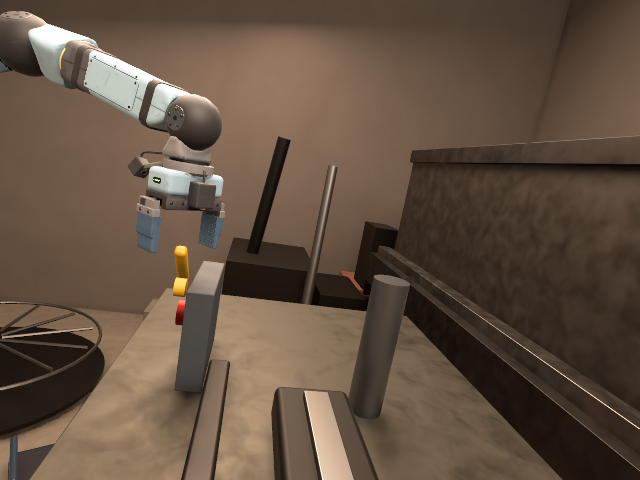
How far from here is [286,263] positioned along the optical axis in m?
2.088

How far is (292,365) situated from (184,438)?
26.2 cm

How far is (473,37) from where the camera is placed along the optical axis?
8.947ft

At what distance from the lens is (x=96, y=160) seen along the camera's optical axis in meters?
2.510

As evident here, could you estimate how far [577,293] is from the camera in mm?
899

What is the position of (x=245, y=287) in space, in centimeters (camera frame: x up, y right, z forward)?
(-24.3, -38.2, 197.9)

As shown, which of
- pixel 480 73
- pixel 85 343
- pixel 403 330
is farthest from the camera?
pixel 480 73

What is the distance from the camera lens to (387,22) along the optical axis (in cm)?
261.8

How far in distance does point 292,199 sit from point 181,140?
2229 mm

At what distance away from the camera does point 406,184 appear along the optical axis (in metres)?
2.866

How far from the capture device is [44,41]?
2.014ft

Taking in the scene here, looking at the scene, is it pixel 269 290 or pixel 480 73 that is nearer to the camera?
pixel 269 290

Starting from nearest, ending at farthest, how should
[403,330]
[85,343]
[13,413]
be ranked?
[403,330]
[13,413]
[85,343]

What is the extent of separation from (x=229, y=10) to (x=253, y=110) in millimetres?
618

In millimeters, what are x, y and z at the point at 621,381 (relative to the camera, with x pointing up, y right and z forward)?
(-282, 600, 769)

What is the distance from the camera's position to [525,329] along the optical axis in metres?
1.042

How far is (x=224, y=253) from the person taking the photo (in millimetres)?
2759

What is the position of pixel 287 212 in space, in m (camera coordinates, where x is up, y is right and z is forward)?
(0.197, -0.233, 2.770)

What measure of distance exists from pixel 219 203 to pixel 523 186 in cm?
93.0

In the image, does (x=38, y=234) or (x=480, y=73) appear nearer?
(x=38, y=234)

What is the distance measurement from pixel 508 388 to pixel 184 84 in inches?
97.39

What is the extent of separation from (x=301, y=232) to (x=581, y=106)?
80.69 inches

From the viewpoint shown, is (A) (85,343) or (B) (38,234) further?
(B) (38,234)
